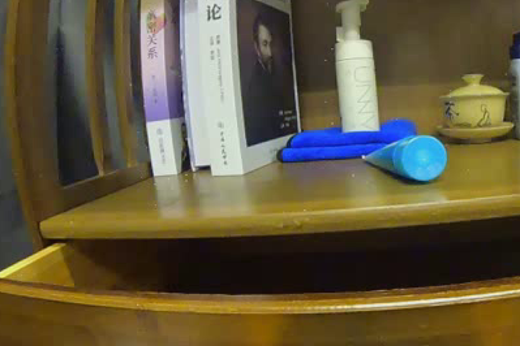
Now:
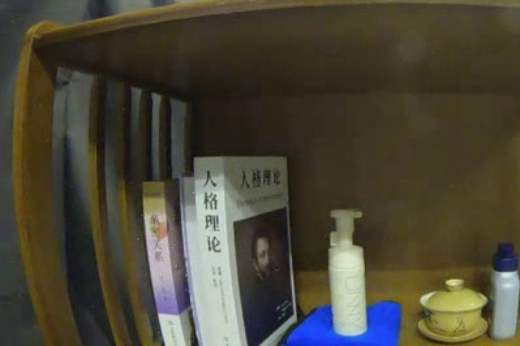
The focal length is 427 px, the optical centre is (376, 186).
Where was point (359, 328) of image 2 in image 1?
[371, 126]
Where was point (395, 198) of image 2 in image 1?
[402, 26]
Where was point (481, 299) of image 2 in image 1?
[503, 91]
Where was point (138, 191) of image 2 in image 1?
out of view
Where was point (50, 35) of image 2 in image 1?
out of view
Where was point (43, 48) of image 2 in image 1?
out of view
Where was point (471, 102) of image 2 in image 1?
out of view
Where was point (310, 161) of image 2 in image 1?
out of view
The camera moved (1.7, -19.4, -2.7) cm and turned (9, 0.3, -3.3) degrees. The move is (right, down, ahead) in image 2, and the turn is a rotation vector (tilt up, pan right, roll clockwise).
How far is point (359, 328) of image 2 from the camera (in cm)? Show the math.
In image 1: (371, 126)
Lens distortion: too large to triangulate
Depth ≈ 49.6 cm
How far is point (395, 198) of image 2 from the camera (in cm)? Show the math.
In image 1: (402, 26)
Lens distortion: too large to triangulate
Depth ≈ 60.1 cm
